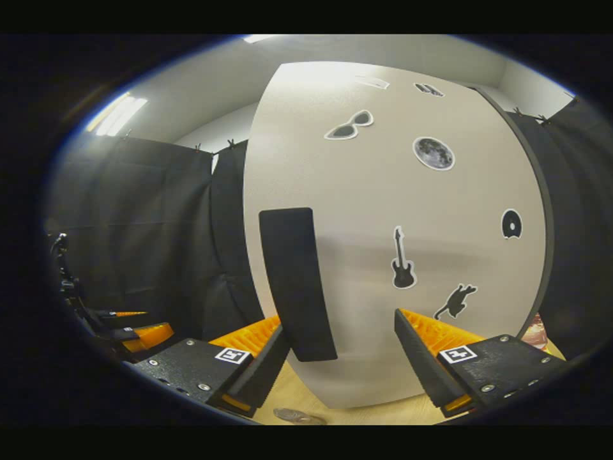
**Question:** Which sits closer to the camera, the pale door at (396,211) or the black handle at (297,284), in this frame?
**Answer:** black handle

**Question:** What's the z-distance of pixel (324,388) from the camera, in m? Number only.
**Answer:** 0.15

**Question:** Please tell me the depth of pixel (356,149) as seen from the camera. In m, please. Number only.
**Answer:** 0.16

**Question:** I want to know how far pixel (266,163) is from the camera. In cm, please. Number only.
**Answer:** 17

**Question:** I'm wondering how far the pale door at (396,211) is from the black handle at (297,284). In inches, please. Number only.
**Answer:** 4

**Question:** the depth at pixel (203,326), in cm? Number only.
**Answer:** 78

